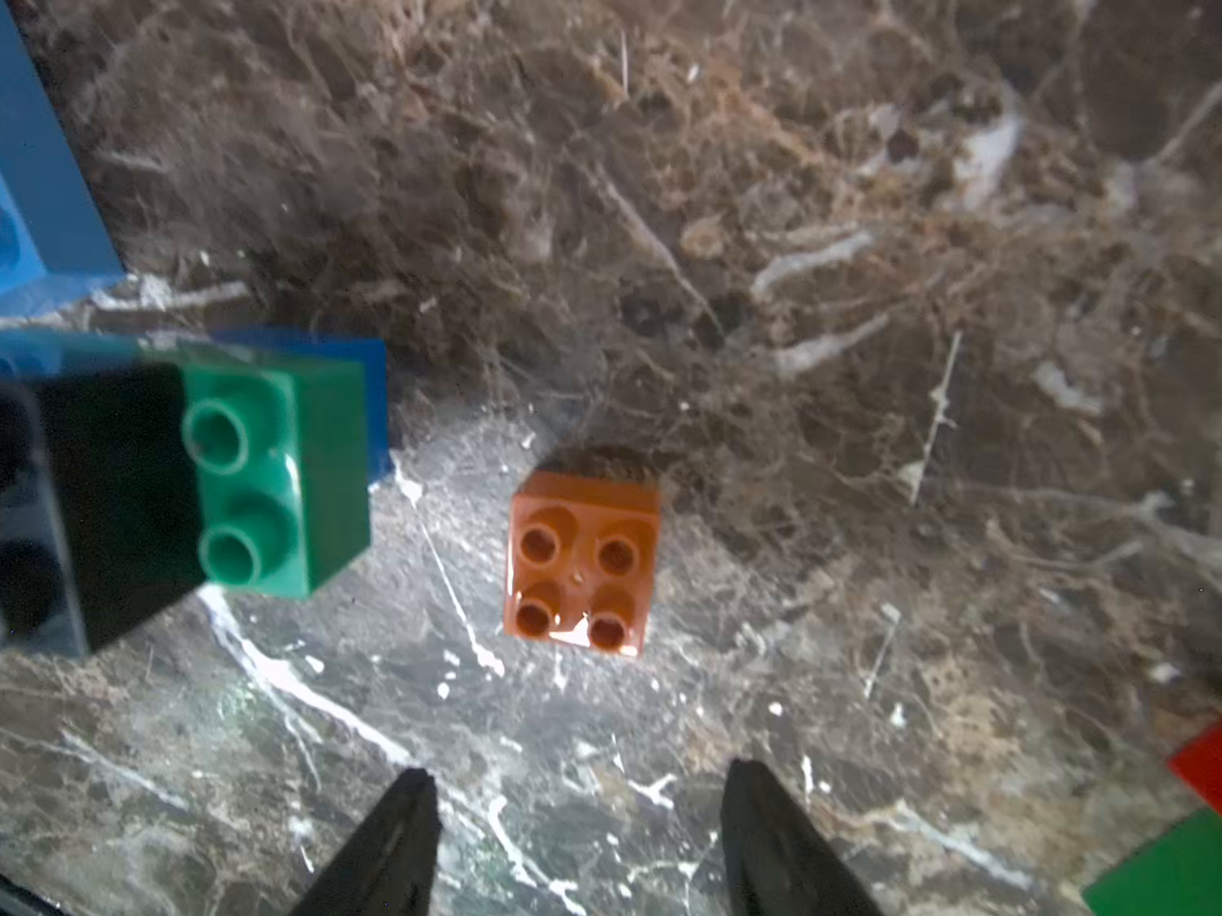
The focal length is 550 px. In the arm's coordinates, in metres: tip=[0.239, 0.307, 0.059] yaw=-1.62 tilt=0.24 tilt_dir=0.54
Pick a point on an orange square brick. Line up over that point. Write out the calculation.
Orange square brick: at (577, 561)
Where the gripper would land: (614, 639)
Gap right in the picture ≈ -0.006 m
Gap up in the picture ≈ 0.029 m
Picture right, in the arm's axes = (cos(yaw), sin(yaw)) = (cos(-1.62), sin(-1.62)) = (-0.049, -0.999)
Picture up, in the arm's axes = (-sin(yaw), cos(yaw)) = (0.999, -0.049)
Move = gap right × picture right + gap up × picture up = -0.006 × (-0.049, -0.999) + 0.029 × (0.999, -0.049) = (0.029, 0.005) m
Goal = tip + move = (0.239, 0.307) + (0.029, 0.005) = (0.268, 0.312) m
Distance to move = √(0.029² + 0.005²) = 0.029 m
Lined up to begin with (within 0.02 m)? 0.029 ≥ 0.02, so no
